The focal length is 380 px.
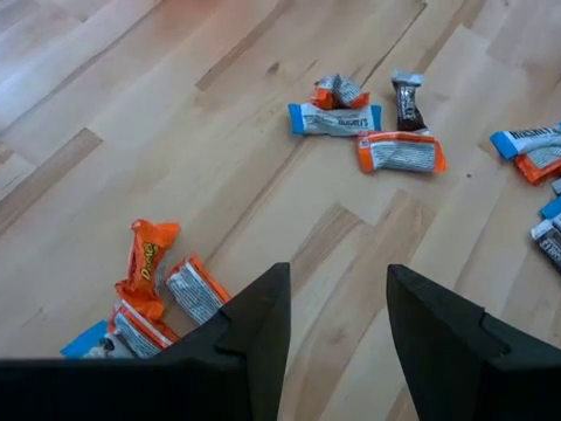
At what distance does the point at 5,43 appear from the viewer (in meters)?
0.375

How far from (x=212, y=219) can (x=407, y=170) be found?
0.189 metres

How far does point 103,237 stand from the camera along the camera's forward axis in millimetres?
316

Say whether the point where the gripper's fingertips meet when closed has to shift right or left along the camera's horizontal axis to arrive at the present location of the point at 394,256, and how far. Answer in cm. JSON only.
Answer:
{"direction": "right", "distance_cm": 8.3}

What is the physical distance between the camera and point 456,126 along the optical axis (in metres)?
0.381

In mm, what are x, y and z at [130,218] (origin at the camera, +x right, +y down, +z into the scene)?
(-124, 6, 324)

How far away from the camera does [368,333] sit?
0.992ft

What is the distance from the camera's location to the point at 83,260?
12.15 inches

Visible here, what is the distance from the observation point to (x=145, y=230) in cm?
30.1

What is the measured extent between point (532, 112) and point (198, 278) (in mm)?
388

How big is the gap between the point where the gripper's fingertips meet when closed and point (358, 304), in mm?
215

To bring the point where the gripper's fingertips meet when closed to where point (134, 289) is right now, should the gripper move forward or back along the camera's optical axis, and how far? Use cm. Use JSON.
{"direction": "forward", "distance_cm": 17.1}

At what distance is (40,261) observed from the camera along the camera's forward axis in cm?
30.6

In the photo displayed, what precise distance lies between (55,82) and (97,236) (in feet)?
0.524

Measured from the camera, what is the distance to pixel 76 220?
320 millimetres

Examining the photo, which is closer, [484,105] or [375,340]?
[375,340]

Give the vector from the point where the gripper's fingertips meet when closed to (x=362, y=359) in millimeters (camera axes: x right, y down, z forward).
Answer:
(48, 98, 187)

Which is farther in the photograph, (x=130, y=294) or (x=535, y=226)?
(x=535, y=226)

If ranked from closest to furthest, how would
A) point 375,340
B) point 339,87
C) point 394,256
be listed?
point 375,340 < point 394,256 < point 339,87

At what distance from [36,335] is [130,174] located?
141 mm

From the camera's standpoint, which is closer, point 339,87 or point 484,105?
point 339,87

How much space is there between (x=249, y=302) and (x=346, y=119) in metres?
0.306

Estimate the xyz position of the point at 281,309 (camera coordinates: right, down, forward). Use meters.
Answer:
(0.000, 0.022, 0.083)

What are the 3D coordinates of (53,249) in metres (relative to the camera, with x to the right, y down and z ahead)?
(-0.179, 0.031, 0.310)

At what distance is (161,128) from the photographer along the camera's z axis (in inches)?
13.99

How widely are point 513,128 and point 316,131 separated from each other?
8.53 inches

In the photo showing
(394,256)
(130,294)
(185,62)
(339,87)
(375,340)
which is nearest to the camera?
(130,294)
